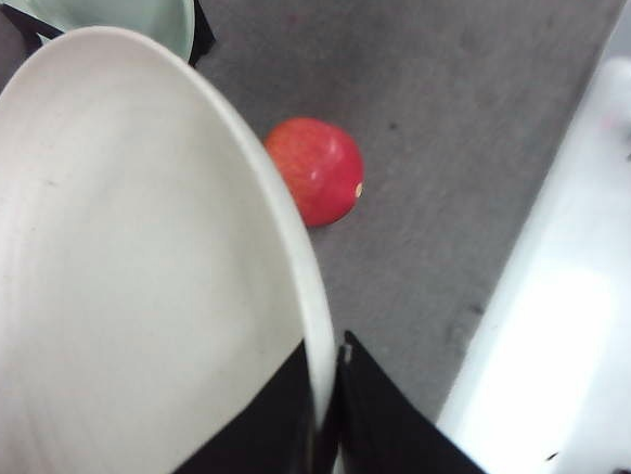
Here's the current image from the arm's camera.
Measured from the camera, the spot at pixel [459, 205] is 390 mm away.
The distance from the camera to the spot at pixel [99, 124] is 183 mm.
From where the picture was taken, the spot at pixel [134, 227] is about 179 mm away.
